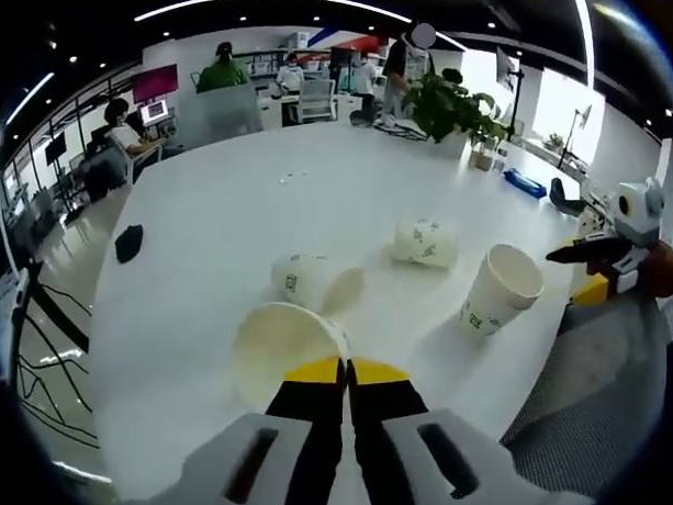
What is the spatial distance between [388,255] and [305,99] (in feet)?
9.167

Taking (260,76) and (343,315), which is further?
(260,76)

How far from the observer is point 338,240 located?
356 millimetres

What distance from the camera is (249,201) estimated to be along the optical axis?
439mm

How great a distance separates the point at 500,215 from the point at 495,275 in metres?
0.383

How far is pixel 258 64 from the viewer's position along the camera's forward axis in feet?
10.653

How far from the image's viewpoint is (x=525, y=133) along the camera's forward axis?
296.4 cm

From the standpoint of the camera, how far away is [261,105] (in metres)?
2.152

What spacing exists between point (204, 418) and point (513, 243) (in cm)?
56.0

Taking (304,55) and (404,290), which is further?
(304,55)

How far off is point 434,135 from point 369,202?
1.581 feet

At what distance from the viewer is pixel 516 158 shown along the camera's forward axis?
3.071ft

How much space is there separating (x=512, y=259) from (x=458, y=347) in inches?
4.58

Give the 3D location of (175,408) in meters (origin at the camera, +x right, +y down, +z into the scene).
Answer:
(-0.172, 0.165, 0.157)

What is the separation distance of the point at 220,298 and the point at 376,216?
288 millimetres

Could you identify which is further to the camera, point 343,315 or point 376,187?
point 376,187

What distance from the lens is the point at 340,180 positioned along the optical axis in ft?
1.676

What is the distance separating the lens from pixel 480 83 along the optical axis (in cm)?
314.3

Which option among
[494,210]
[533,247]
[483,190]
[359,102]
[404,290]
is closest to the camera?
[404,290]

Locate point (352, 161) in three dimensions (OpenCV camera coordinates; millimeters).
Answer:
(44, -247, 601)

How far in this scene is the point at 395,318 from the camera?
0.257 m

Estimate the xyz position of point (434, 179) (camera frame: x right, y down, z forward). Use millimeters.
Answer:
(257, -192, 553)

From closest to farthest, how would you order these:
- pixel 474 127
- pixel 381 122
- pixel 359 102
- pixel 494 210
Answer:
pixel 494 210
pixel 474 127
pixel 381 122
pixel 359 102
